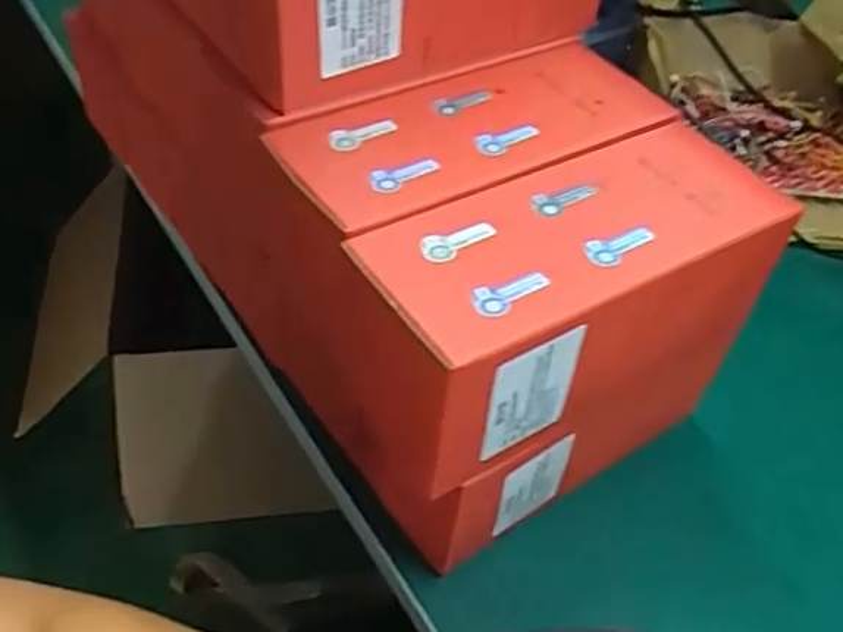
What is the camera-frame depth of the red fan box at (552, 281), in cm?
34.9
